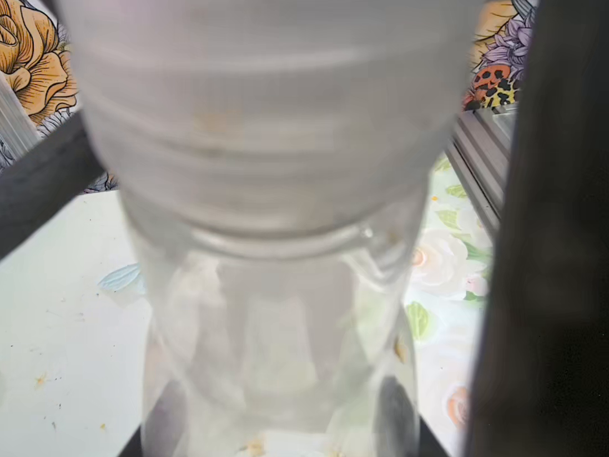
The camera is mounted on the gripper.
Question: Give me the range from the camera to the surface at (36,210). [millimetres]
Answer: Depth: 65 millimetres.

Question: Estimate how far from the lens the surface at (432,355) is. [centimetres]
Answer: About 35.0 centimetres.

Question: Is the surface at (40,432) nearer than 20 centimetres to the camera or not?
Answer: No.

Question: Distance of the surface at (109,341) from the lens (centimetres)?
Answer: That's 41.6 centimetres.

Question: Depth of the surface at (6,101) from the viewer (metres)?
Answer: I'd estimate 0.584 metres.

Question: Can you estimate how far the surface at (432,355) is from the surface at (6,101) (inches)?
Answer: Just about 28.4 inches.

